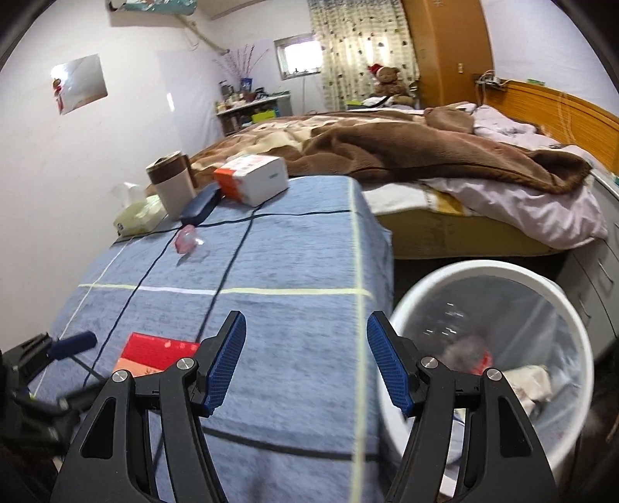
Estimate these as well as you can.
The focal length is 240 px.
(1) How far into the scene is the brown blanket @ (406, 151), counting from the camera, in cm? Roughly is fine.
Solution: 56 centimetres
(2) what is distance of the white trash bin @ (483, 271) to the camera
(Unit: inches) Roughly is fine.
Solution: 8 inches
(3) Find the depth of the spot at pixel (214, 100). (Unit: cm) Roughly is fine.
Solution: 202 centimetres
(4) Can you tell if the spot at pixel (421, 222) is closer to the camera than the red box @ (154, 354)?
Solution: no
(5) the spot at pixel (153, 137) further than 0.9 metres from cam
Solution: yes
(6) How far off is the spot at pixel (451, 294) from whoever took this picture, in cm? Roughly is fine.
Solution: 21 centimetres
